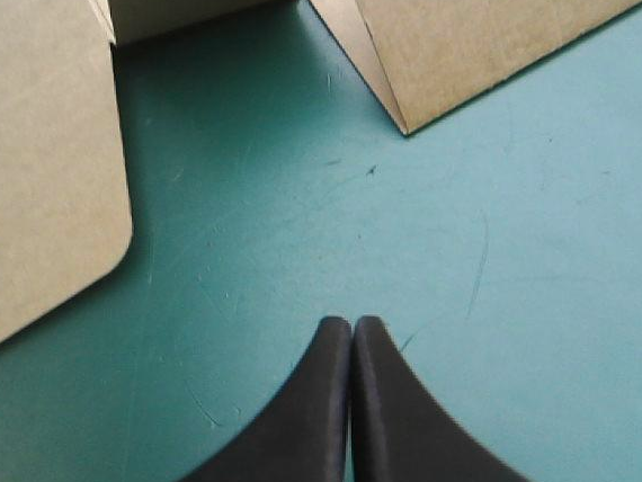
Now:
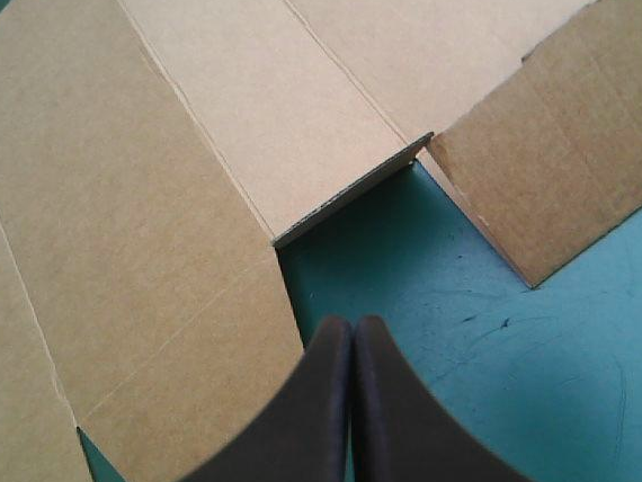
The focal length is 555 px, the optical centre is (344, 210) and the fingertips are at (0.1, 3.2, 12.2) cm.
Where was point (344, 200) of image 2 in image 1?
[207, 5]
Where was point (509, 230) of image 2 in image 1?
[395, 49]
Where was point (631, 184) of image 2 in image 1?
[525, 32]
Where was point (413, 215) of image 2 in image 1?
[286, 46]
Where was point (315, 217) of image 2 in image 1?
[169, 22]
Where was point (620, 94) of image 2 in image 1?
out of view
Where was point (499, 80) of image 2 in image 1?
out of view
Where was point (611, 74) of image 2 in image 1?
out of view
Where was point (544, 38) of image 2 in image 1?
out of view
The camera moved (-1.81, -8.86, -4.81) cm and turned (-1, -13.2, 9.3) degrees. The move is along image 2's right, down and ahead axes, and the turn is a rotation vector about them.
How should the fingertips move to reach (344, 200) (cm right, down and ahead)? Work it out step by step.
Match in image 1: (207, 5)
Lens distortion: small
Corrected for the turn = (207, 5) rotated by (1, 13.2, -9.3) degrees = (306, 15)
Shift in y = 15 − 200 = -185 px
Pixels from centre = 15 − 210 = -195 px
Depth = (focal length × move down − pixels from centre × move ahead) / shift = (555 × (-8.86) − (-195) × (-4.81)) / (-185) = (-4917.3 − 937.95) / (-185) = -5855.25 / (-185) = 31.6 cm
Right of the camera = (x − centre x) × depth / focal length = (344 − 344) × 31.6 / 555 = 0.0 cm
Down from the camera = (y − centre y) × depth / focal length = (200 − 210) × 31.6 / 555 = -0.6 cm
Offset = (right, down, depth) − fingertips = (0.0, -0.6, 31.6) − (0.1, 3.2, 12.2) = (-0.1, -3.8, 19.4) cm
If I closed now, would that point be between the fingertips? no
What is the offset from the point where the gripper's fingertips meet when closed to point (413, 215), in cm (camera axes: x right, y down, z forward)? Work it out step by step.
Match in image 1: (286, 46)
Lens distortion: small
Corrected for the turn = (286, 46) rotated by (1, 13.2, -9.3) degrees = (387, 37)
Shift in y = 37 − 215 = -178 px
Pixels from centre = 37 − 210 = -173 px
Depth = (focal length × move down − pixels from centre × move ahead) / shift = (555 × (-8.86) − (-173) × (-4.81)) / (-178) = (-4917.3 − 832.13) / (-178) = -5749.43 / (-178) = 32.3 cm
Right of the camera = (x − centre x) × depth / focal length = (413 − 344) × 32.3 / 555 = 4.0 cm
Down from the camera = (y − centre y) × depth / focal length = (215 − 210) × 32.3 / 555 = 0.3 cm
Offset = (right, down, depth) − fingertips = (4.0, 0.3, 32.3) − (0.1, 3.2, 12.2) = (3.9, -2.9, 20.1) cm
If I closed now, would that point be between the fingertips? no
